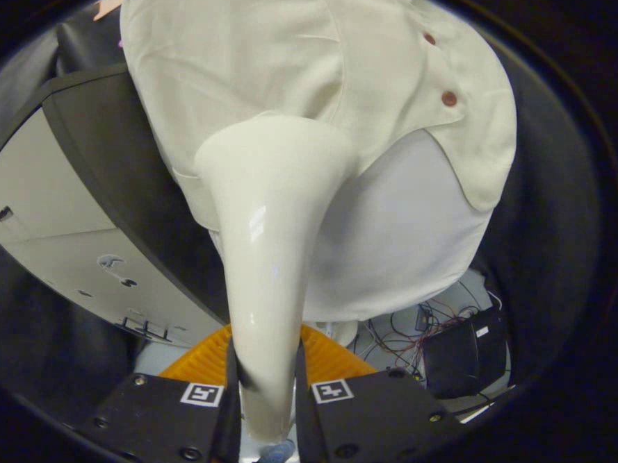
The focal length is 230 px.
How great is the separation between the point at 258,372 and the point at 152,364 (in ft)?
3.46

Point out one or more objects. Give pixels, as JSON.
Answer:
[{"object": "shirt", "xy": [249, 55]}, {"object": "steamer", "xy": [270, 242]}]

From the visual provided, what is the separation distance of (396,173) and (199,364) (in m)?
0.20

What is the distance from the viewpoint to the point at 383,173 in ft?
0.58

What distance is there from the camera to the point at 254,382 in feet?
0.29

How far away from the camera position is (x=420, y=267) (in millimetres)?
255

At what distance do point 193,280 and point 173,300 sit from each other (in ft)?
0.20

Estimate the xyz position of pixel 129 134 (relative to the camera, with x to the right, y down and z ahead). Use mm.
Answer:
(-164, -111, 147)

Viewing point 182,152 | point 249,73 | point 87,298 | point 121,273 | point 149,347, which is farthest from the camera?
point 149,347

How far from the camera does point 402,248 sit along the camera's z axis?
23.2 centimetres

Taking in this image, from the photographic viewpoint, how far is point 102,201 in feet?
0.43

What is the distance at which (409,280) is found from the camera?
0.876 feet

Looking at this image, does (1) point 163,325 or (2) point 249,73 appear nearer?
(2) point 249,73

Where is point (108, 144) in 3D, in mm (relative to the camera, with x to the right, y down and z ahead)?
(-166, -90, 123)

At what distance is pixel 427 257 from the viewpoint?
0.25 m

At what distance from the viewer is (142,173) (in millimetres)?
177

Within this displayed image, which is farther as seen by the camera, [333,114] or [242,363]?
[333,114]

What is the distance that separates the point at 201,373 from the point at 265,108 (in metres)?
0.19
